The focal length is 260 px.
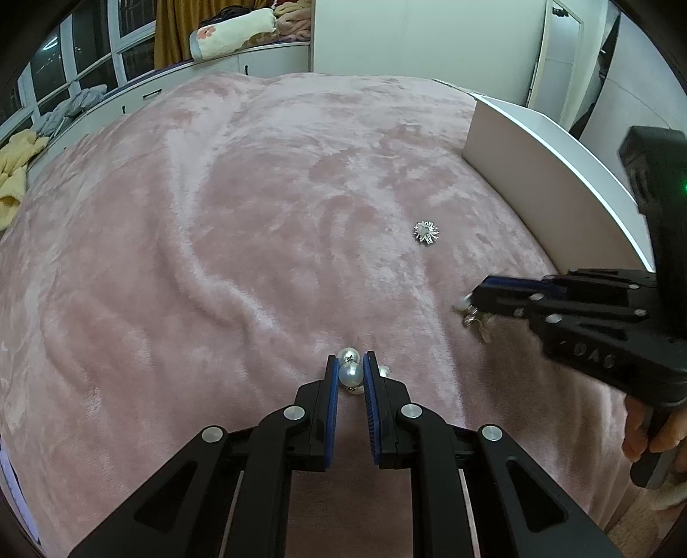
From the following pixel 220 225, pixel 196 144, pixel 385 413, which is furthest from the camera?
pixel 196 144

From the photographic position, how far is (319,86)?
385mm

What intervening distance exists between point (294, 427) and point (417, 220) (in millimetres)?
189

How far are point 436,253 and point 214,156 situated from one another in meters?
0.247

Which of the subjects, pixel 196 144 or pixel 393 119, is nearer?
pixel 196 144

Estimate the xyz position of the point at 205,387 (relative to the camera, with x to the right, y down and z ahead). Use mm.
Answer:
(-73, 47, 117)

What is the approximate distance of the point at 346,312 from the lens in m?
0.150

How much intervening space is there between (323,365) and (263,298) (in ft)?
0.164

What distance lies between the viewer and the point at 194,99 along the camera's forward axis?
0.865ft

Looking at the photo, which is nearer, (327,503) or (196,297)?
(327,503)

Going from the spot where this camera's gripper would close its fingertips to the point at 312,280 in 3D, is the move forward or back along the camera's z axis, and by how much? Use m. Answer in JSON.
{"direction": "forward", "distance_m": 0.025}

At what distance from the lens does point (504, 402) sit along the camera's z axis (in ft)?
0.454

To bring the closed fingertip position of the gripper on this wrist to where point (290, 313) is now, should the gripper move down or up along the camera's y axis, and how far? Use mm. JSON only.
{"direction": "up", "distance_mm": 25}

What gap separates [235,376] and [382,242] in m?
0.132

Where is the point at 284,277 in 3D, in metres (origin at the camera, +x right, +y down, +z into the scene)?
(-0.036, -0.011, 0.152)

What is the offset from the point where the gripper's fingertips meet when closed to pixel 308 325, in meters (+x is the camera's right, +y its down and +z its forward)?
(-0.020, -0.019, 0.011)

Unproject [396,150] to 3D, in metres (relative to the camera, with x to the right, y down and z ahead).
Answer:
(0.058, -0.168, 0.268)

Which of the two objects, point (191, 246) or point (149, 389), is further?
point (191, 246)

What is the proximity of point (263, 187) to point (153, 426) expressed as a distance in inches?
7.31

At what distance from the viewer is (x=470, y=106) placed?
1.311ft

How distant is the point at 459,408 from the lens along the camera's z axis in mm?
137

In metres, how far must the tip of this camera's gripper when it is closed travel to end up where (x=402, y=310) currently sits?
0.053

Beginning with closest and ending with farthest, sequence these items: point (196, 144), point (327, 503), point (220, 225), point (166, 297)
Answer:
1. point (327, 503)
2. point (166, 297)
3. point (220, 225)
4. point (196, 144)

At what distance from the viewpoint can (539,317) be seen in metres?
0.101

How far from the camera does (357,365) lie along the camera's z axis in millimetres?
125

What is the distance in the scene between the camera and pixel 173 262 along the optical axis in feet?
0.464

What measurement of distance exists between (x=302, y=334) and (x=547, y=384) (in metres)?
0.178
